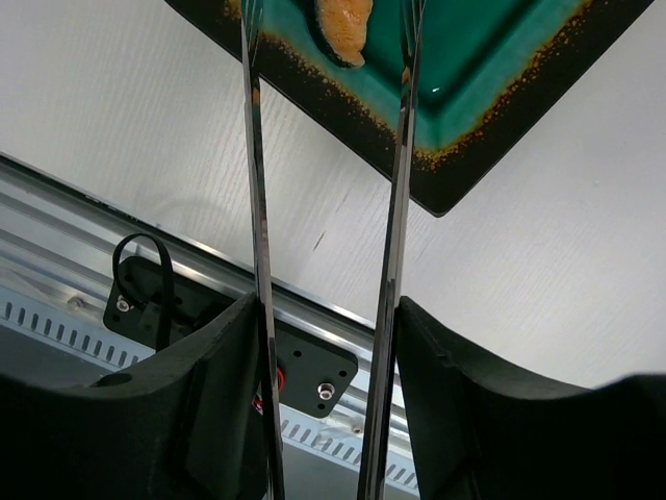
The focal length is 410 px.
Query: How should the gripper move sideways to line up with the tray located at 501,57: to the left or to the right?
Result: right
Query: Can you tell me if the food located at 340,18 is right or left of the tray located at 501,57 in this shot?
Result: left
